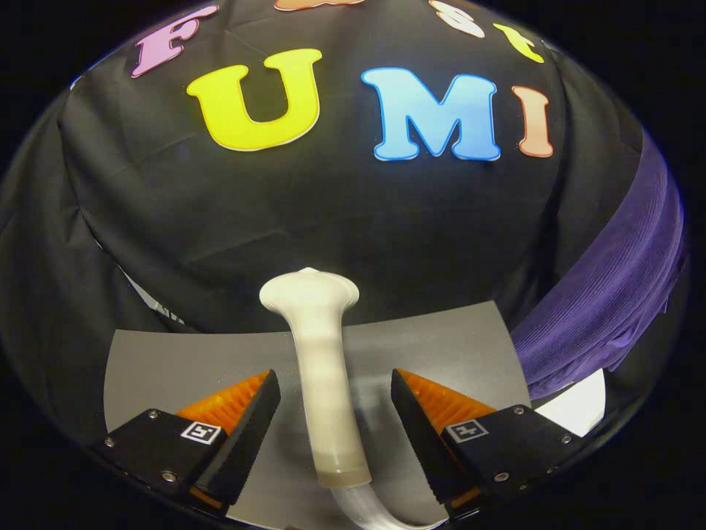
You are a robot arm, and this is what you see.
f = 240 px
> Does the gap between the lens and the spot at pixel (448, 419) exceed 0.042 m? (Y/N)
Y
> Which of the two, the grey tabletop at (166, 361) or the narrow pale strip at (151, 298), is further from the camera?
the narrow pale strip
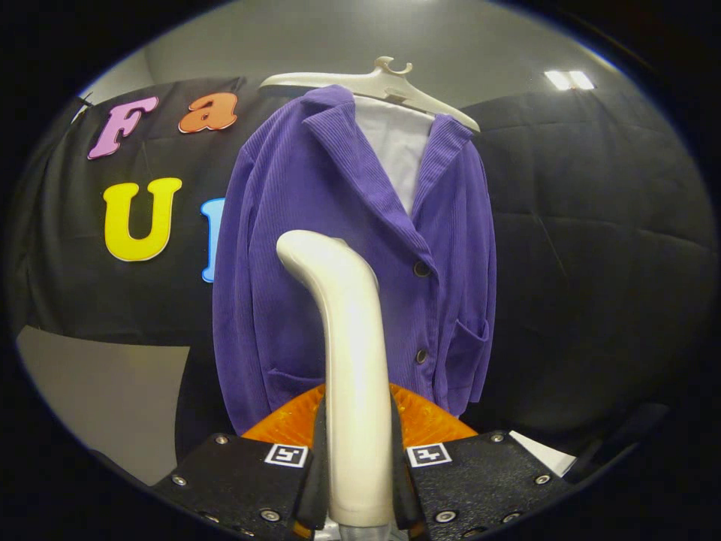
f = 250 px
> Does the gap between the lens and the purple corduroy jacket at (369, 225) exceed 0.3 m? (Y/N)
N
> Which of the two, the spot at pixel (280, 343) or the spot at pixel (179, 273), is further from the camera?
the spot at pixel (179, 273)
